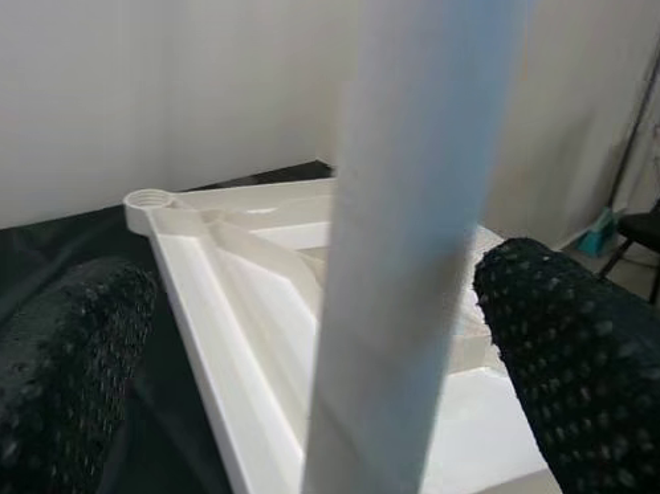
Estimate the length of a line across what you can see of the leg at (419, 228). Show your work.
True size ≈ 2.7 cm
Endpoints: (332, 220), (473, 234)
Size in the image = √((473 - 332)² + (234 - 220)²) = 142 px
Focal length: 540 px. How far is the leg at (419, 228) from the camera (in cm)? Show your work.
Distance from the camera = focal length · true size / size in the image = 540 · 2.7 / 142 = 10.3 cm
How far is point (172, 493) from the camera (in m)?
0.325
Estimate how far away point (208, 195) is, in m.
0.646
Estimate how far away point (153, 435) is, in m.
0.363
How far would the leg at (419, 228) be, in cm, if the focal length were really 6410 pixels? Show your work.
Distance from the camera = focal length · true size / size in the image = 6410 · 2.7 / 142 = 121.9 cm
